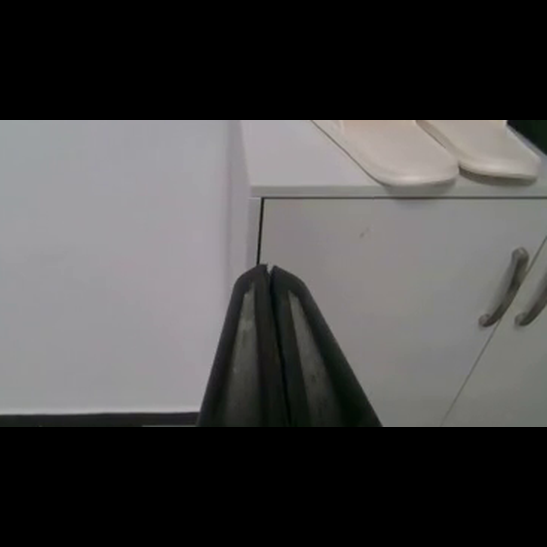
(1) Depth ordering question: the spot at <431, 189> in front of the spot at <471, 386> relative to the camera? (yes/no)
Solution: yes
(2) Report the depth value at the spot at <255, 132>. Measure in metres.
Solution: about 0.467 m
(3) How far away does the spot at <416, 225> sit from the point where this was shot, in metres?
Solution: about 0.439 m
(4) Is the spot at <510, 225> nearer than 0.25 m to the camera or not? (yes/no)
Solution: no
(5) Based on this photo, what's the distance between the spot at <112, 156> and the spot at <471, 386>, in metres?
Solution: about 0.564 m
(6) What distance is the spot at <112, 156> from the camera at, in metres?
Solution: about 0.674 m
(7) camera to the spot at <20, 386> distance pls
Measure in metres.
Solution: about 0.942 m
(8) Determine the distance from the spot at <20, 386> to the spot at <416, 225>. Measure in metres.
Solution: about 0.866 m
